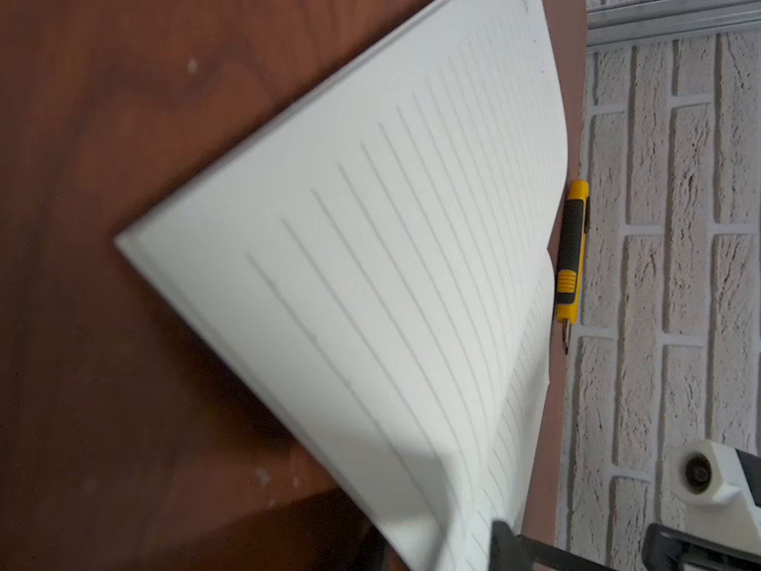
Looking down the gripper's axis, the fingertips are behind the notebook by 10mm.
The left-right offset of the notebook with respect to the end effector is 17mm to the left.
The gripper, to aim squarely at the notebook, must move in the image up.
